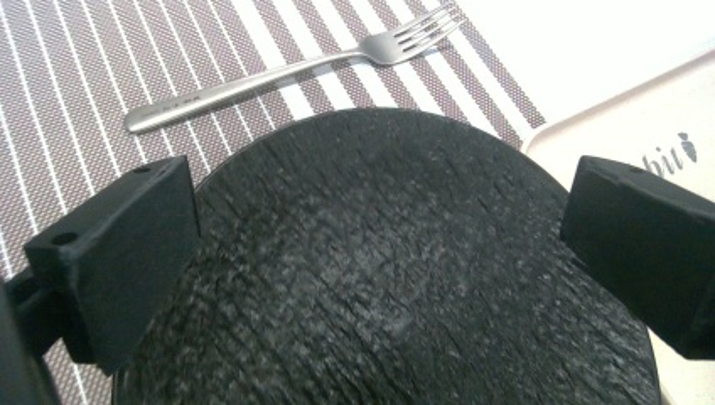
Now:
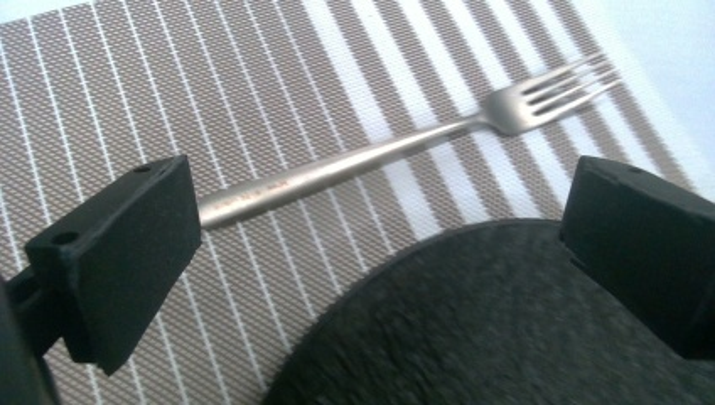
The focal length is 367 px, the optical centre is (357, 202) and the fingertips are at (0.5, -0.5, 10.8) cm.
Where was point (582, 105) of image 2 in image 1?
[442, 42]
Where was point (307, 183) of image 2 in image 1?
[217, 99]
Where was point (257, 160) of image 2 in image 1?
[176, 80]
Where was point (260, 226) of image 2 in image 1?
[179, 132]
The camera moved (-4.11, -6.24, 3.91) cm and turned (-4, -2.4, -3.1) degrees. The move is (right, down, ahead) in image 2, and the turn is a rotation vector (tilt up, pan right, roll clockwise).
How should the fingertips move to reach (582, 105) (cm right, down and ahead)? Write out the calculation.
Same point in image 1: (442, 42)
Lens distortion: small
Without the rotation = (442, 42) rotated by (4, 2.4, 3.1) degrees = (471, 14)
Disparity in x = 471 − 582 = -111 px
Pixels from centre = 471 − 357 = 114 px
Depth = (focal length × move right − pixels from centre × move ahead) / disparity = (367 × (-4.11) − 114 × 3.91) / (-111) = (-1508.37 − 445.74) / (-111) = -1954.11 / (-111) = 17.6 cm
Right of the camera = (x − centre x) × depth / focal length = (582 − 357) × 17.6 / 367 = 10.8 cm
Down from the camera = (y − centre y) × depth / focal length = (105 − 202) × 17.6 / 367 = -4.7 cm
From the fingertips = (right, down, depth) − fingertips = (10.8, -4.7, 17.6) − (0.5, -0.5, 10.8) = (10.3, -4.2, 6.8) cm
Between the fingers? no
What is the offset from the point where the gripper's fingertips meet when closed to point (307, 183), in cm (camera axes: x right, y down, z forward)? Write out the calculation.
Same point in image 1: (217, 99)
Lens distortion: small
Without the rotation = (217, 99) rotated by (4, 2.4, 3.1) degrees = (238, 65)
Disparity in y = 65 − 183 = -118 px
Pixels from centre = 65 − 202 = -137 px
Depth = (focal length × move down − pixels from centre × move ahead) / disparity = (367 × (-6.24) − (-137) × 3.91) / (-118) = (-2290.08 − (-535.67)) / (-118) = -1754.41 / (-118) = 14.9 cm
Right of the camera = (x − centre x) × depth / focal length = (307 − 357) × 14.9 / 367 = -2.0 cm
Down from the camera = (y − centre y) × depth / focal length = (183 − 202) × 14.9 / 367 = -0.8 cm
From the fingertips = (right, down, depth) − fingertips = (-2.0, -0.8, 14.9) − (0.5, -0.5, 10.8) = (-2.5, -0.3, 4.1) cm
Between the fingers? no
